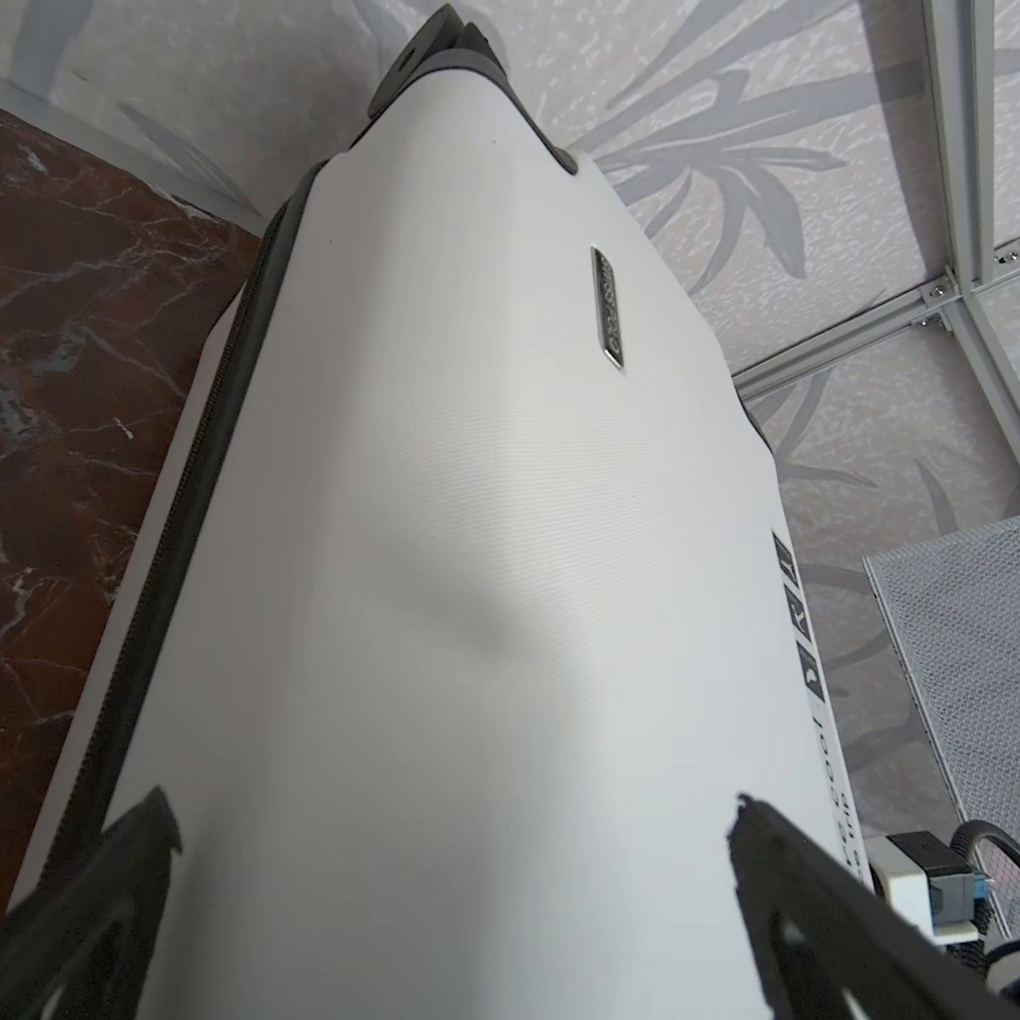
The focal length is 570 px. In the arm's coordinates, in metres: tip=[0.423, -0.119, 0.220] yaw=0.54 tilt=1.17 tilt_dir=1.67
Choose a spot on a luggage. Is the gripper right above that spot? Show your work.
Luggage: pixel (456, 674)
Where the gripper would land: (398, 841)
Gap right in the image ≈ 0.010 m
Gap up in the image ≈ 0.028 m
Image right, in the arm's axes = (cos(yaw), sin(yaw)) = (cos(0.54), sin(0.54)) = (0.858, 0.514)
Image up, in the arm's axes = (-sin(yaw), cos(yaw)) = (-0.514, 0.858)
Move = gap right × image right + gap up × image up = 0.010 × (0.858, 0.514) + 0.028 × (-0.514, 0.858) = (-0.006, 0.029) m
Target = tip + move = (0.423, -0.119) + (-0.006, 0.029) = (0.417, -0.090) m
Length of the move = √((-0.006)² + 0.029²) = 0.030 m
Lined up (within 0.02 m)? 0.030 ≥ 0.02, so no
